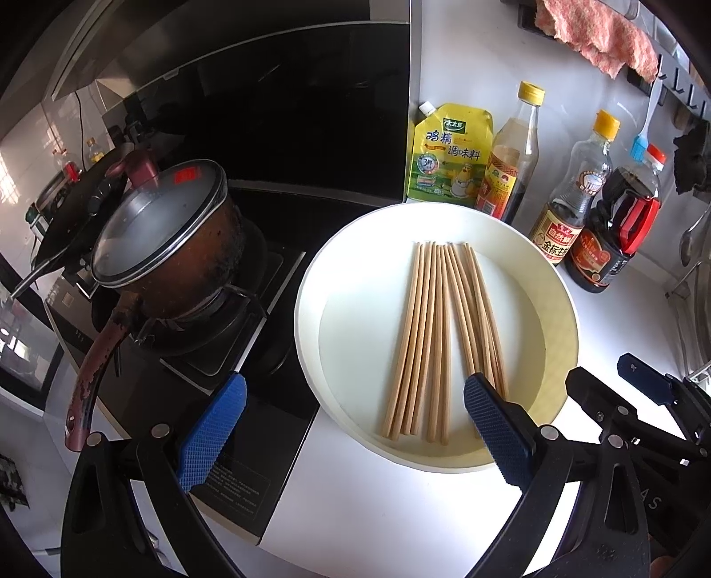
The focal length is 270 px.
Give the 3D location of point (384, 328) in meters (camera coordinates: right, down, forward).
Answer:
(0.031, 0.033, 0.287)

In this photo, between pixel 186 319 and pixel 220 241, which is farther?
pixel 186 319

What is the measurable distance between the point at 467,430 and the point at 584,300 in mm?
297

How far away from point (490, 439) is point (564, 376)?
0.662 ft

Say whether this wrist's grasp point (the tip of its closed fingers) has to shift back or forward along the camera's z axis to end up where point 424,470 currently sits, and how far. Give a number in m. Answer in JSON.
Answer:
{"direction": "forward", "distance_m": 0.030}

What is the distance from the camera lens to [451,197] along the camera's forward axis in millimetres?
412

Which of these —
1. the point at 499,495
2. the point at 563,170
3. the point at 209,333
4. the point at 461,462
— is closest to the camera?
the point at 461,462

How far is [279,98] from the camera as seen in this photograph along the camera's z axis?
32.8 centimetres

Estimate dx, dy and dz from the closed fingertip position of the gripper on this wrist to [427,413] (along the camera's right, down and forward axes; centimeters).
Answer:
(6.8, 7.5, 10.5)

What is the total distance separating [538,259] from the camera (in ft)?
0.884

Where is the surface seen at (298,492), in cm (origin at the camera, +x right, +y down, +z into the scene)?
(-5.8, 19.7, 21.8)

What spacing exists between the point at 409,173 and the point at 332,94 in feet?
0.596

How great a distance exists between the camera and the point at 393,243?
34.8cm

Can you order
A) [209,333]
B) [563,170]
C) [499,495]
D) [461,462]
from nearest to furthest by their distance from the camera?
[461,462] < [499,495] < [209,333] < [563,170]

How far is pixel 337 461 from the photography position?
23.7 cm

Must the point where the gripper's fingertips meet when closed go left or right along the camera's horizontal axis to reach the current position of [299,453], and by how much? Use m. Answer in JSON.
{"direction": "left", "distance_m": 0.057}

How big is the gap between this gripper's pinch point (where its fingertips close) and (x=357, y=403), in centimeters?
13.2

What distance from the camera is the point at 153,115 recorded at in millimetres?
548

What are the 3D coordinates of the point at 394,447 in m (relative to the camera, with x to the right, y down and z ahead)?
(0.035, 0.136, 0.219)

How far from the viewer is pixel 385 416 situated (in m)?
0.237

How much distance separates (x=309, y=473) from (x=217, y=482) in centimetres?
10.9

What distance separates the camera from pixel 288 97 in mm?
321

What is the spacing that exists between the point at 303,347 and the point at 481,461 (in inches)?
7.02

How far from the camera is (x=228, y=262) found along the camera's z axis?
27.3 cm

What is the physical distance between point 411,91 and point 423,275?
245 mm

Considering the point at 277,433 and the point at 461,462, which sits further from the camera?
the point at 277,433

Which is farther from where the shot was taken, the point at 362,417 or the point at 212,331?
the point at 212,331
